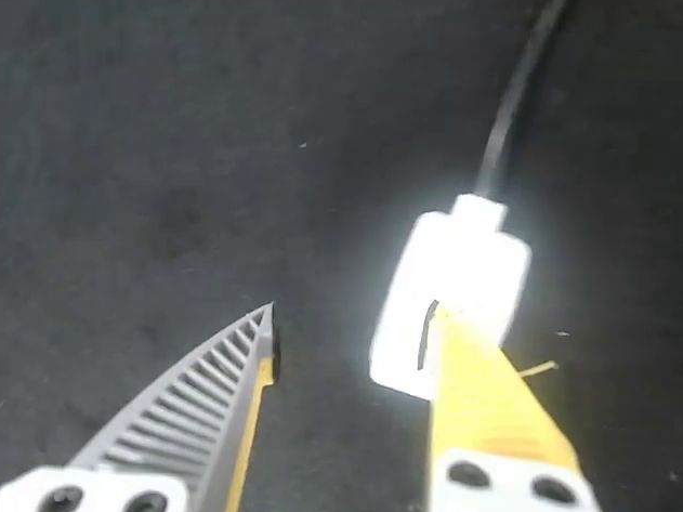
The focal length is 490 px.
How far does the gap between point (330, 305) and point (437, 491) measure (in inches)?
3.28

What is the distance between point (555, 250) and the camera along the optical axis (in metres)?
0.14

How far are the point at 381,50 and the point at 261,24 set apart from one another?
33mm

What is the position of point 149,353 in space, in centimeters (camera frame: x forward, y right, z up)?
(16.2, -6.3, -3.2)

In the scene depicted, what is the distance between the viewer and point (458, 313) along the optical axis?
0.12m

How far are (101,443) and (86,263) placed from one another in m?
0.09

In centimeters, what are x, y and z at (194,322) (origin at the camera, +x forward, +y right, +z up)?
(15.7, -4.7, -2.1)

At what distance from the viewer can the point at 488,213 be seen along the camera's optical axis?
0.425ft

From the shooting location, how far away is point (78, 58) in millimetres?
140

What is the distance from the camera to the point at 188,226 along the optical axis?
0.15 m

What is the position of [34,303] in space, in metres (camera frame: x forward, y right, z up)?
(0.163, -0.103, -0.016)

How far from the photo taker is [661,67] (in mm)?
126

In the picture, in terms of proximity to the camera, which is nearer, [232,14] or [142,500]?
[142,500]

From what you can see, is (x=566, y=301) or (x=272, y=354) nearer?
(x=272, y=354)

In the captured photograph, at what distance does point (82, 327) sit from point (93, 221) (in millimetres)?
37

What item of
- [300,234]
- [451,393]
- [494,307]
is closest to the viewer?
[451,393]

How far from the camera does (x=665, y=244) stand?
0.446ft

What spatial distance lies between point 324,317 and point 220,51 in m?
0.08

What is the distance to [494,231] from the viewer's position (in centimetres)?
12.9

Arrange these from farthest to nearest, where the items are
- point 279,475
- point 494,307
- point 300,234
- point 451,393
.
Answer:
point 279,475, point 300,234, point 494,307, point 451,393

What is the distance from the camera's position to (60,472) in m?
0.07

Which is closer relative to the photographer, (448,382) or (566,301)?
(448,382)

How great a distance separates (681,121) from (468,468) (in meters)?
0.11
